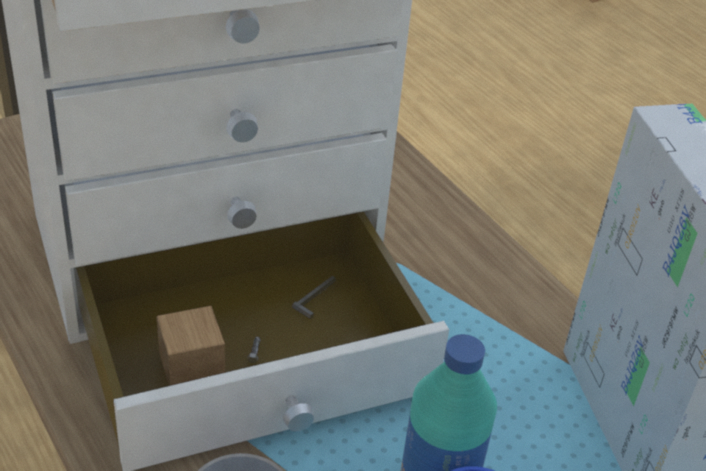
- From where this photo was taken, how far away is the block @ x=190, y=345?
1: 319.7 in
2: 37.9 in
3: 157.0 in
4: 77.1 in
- 2
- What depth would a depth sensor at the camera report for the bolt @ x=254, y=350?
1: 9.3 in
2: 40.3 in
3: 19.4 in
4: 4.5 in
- 2
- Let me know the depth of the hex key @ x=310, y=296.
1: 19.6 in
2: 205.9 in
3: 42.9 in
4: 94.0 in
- 3
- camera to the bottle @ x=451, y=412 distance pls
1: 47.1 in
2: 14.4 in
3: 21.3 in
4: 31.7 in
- 4
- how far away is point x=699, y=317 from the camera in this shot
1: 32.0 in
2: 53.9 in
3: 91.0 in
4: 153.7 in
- 1
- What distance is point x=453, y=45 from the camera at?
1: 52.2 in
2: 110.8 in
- 2
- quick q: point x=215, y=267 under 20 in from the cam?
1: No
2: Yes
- 1
